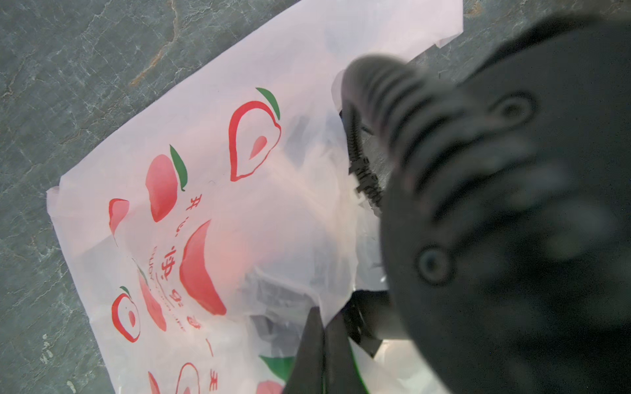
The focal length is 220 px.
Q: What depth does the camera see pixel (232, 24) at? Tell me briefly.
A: Its depth is about 25.9 cm.
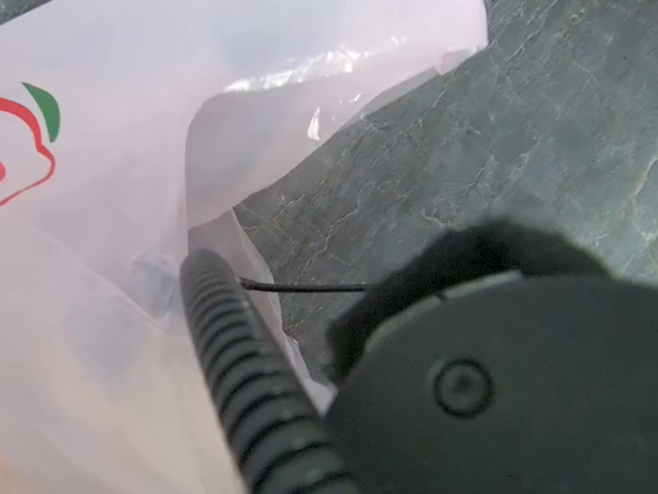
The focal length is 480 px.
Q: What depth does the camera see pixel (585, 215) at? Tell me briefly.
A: Its depth is about 30.9 cm.
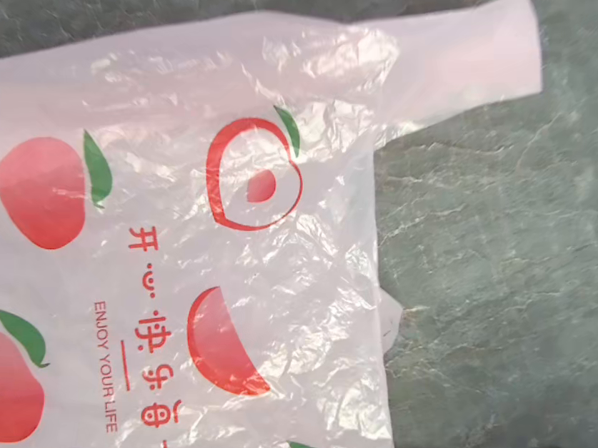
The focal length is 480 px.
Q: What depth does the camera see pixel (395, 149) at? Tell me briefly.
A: Its depth is about 32.0 cm.
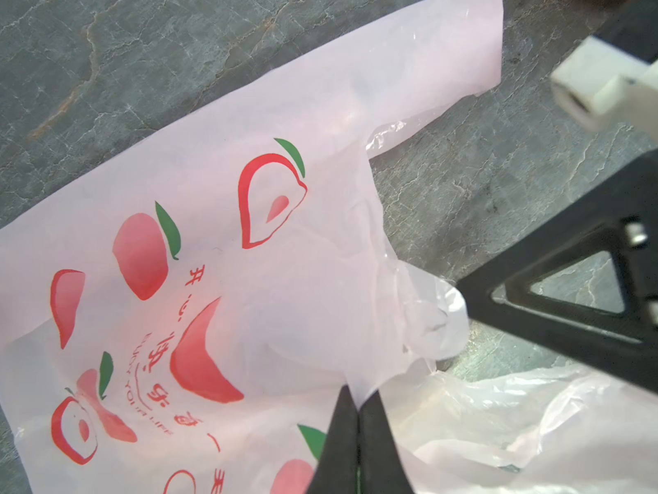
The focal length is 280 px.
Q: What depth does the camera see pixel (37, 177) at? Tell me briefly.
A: Its depth is about 27.4 cm.
